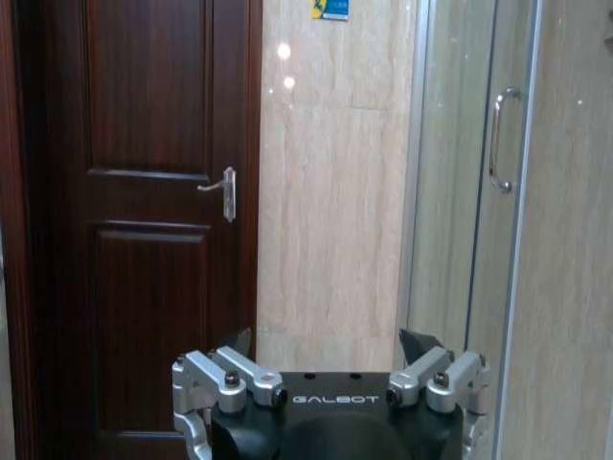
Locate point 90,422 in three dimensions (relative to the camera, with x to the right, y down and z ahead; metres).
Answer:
(-0.871, 0.564, 1.221)

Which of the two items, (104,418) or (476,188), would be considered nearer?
(476,188)

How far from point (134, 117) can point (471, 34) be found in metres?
1.11

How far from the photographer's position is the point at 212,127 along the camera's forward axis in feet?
3.76

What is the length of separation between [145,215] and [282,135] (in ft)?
1.86

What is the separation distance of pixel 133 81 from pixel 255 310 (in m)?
0.76

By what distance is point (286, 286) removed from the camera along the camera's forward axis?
1.11m

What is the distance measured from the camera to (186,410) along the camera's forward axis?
0.484ft

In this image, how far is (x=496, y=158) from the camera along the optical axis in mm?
670

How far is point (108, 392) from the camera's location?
1215mm

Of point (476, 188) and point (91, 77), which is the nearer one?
point (476, 188)

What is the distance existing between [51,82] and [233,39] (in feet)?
2.14

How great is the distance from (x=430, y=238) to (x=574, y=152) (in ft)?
2.02

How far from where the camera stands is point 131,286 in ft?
3.87

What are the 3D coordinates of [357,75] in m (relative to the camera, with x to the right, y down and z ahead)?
(0.165, -0.408, 1.069)

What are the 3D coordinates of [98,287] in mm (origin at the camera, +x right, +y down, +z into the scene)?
(-805, 157, 1172)

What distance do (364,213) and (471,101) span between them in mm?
435

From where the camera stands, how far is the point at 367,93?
1.08 meters

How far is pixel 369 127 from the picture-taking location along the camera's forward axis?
3.563 ft

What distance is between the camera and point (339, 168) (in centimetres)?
109.1

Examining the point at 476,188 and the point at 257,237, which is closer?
the point at 476,188
